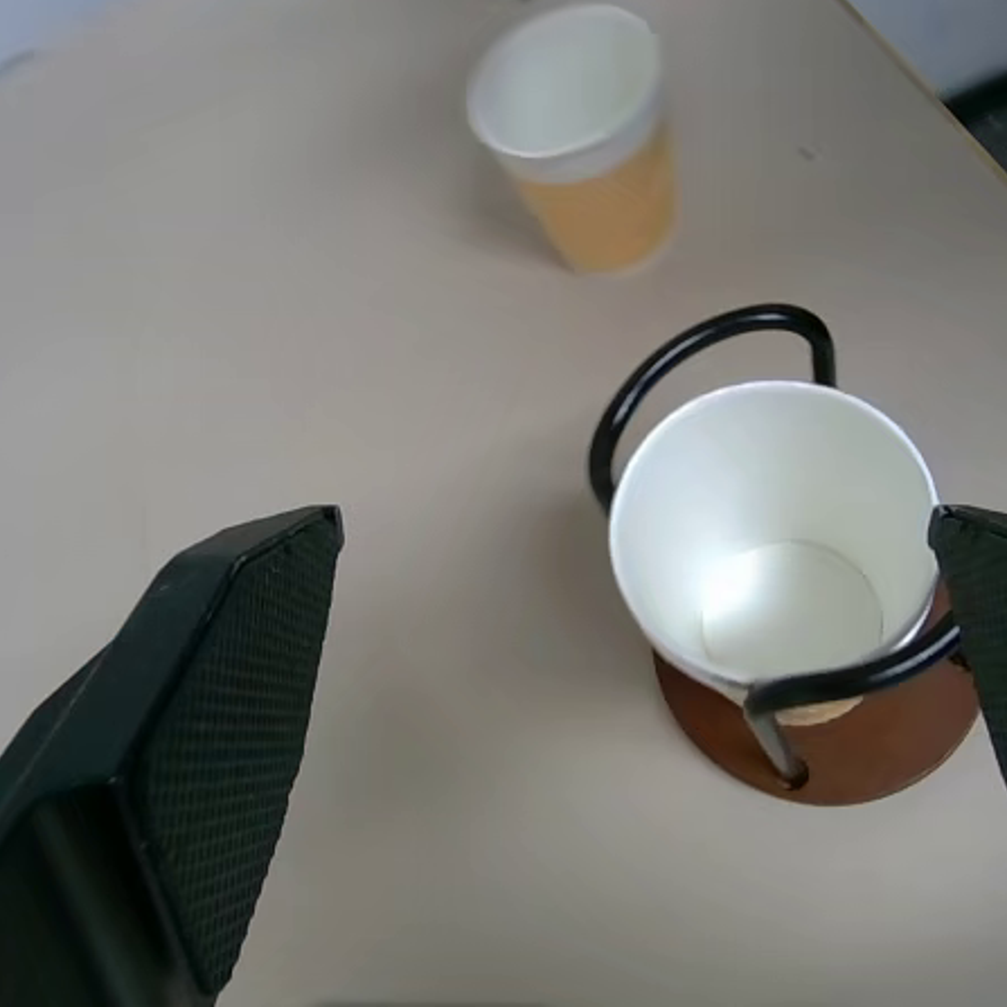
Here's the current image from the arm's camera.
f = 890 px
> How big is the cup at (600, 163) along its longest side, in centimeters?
10.0 centimeters.
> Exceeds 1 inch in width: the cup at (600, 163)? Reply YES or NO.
YES.
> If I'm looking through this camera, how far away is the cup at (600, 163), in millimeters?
314 millimeters.
